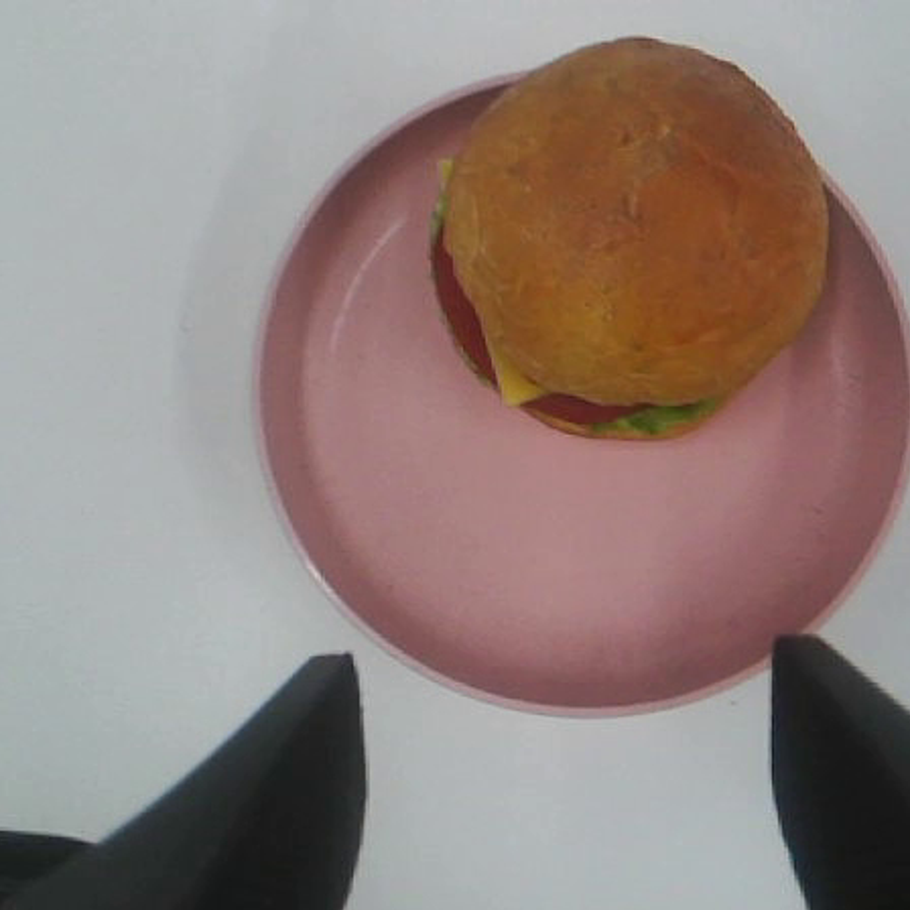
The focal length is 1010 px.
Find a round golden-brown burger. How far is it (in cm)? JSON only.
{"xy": [632, 228], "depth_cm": 25.1}
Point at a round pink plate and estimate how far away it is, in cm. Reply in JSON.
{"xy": [573, 590], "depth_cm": 33.4}
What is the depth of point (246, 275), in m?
0.349
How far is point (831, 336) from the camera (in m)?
0.339
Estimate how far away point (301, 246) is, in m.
0.321
